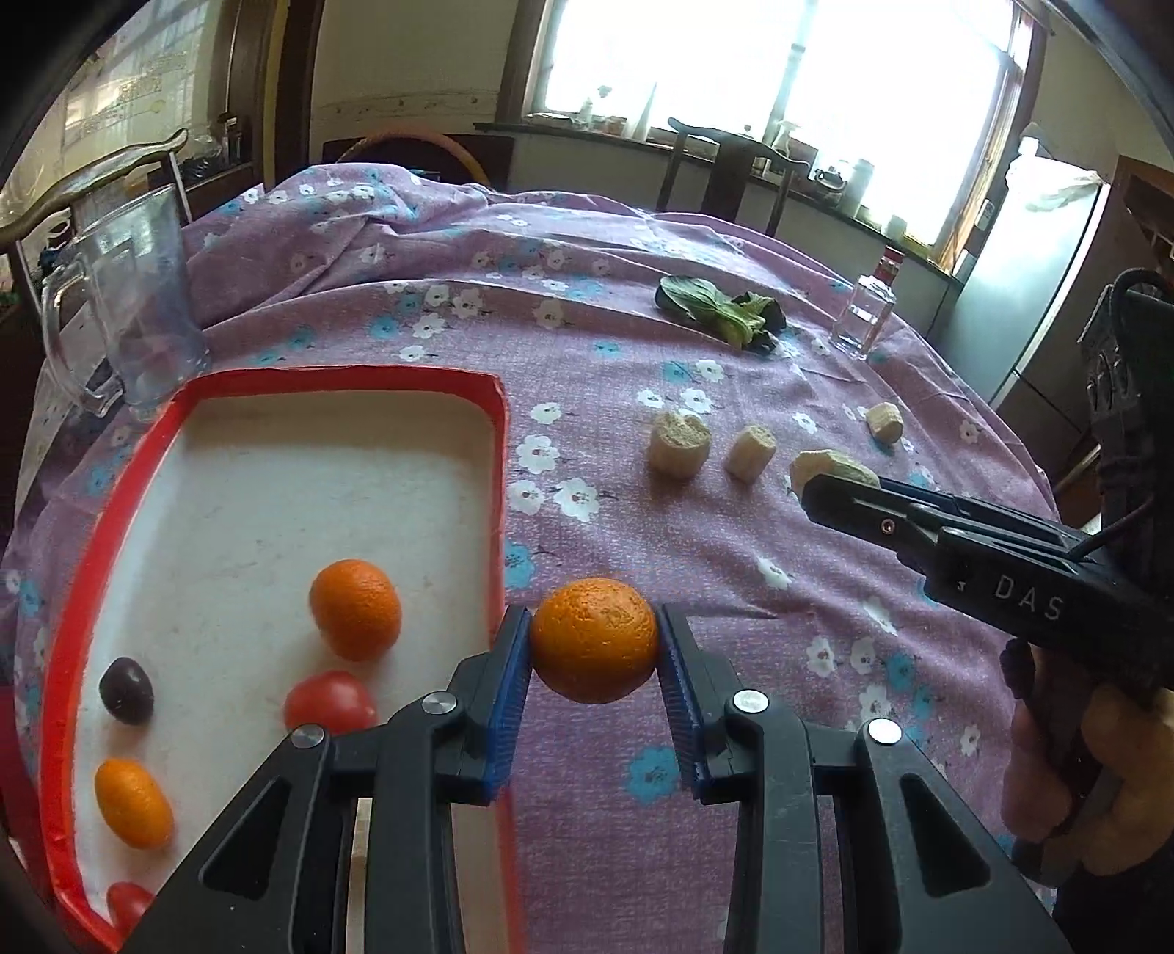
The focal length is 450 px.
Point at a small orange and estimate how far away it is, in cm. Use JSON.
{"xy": [593, 634], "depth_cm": 10.3}
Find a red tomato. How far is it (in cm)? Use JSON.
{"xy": [332, 700], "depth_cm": 11.4}
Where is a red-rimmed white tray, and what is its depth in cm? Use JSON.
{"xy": [266, 475], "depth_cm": 18.7}
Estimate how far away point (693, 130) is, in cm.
102.4
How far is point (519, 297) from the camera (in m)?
0.32
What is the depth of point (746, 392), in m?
0.32
